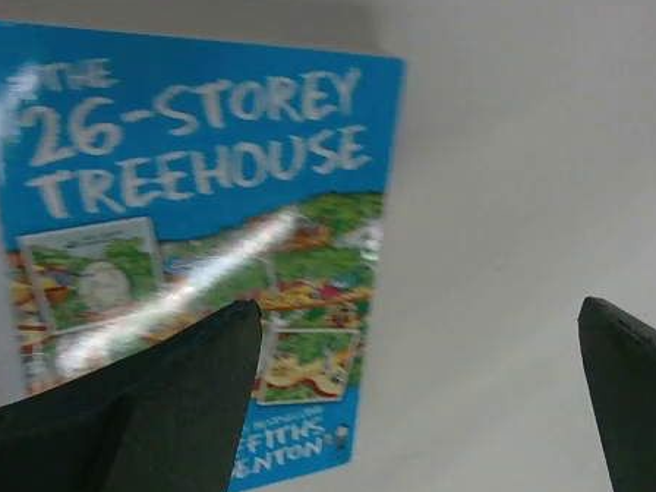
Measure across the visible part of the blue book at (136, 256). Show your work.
Physical size ≈ 13.1 cm
Opposite edges: (4, 245), (374, 278)
Apparent size = √((374 - 4)² + (278 - 245)²) = 371 px
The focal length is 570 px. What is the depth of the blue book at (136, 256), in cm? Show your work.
Distance = focal length · physical size / apparent size = 570 · 13.1 / 371 = 20.1 cm
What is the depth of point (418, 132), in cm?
24.8
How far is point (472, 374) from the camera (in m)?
0.328
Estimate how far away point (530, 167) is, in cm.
28.4
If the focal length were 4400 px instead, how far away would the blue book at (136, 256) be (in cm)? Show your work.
Distance = focal length · physical size / apparent size = 4400 · 13.1 / 371 = 155.4 cm
